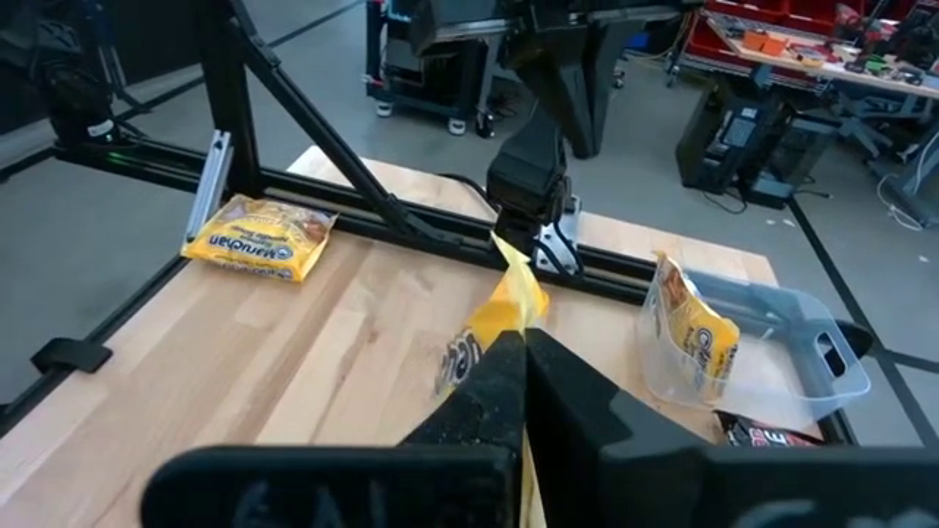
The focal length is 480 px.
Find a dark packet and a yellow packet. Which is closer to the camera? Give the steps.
Dark packet: at (748, 433), depth ≈ 44.3 cm
Yellow packet: at (261, 236), depth ≈ 54.3 cm
Compare the depths: 44.3 < 54.3
Answer: dark packet
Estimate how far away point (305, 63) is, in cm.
313.7
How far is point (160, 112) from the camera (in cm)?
238.2
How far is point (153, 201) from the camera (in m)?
1.889
